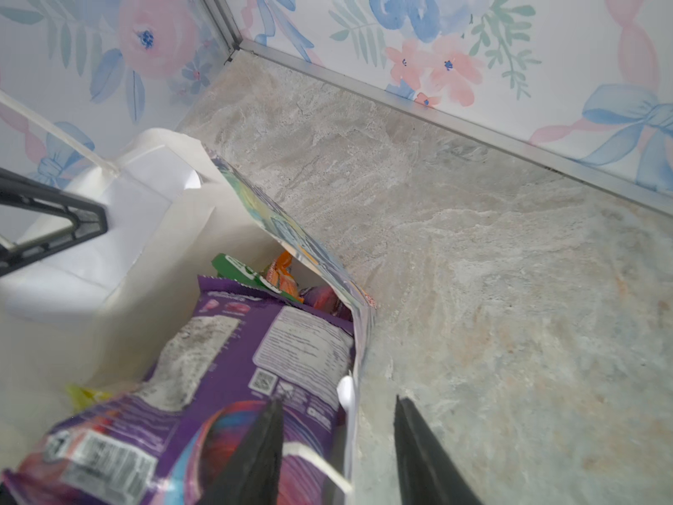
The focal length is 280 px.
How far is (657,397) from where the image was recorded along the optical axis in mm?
287

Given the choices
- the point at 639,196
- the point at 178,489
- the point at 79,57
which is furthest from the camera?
the point at 79,57

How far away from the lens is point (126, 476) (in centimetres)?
11.6

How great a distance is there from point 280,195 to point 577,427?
1.483 feet

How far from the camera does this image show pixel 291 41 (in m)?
0.522

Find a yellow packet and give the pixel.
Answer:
(84,396)

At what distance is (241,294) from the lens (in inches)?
7.36

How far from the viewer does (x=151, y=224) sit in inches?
7.59

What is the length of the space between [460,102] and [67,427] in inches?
20.16

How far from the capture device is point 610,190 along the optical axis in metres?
0.362

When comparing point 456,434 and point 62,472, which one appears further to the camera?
point 456,434

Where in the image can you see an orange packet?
[282, 268]

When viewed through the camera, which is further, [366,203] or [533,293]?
[366,203]

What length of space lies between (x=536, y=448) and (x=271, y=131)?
537 millimetres

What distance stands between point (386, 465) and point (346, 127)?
17.29 inches

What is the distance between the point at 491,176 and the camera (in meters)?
0.390

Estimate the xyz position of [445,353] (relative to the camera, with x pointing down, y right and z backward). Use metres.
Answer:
(0.114, 0.131, -0.337)

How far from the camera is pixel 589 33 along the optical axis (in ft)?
0.919

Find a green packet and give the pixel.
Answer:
[237, 266]

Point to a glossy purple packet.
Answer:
(263, 346)

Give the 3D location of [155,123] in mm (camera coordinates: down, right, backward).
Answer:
(-237, -352, -558)
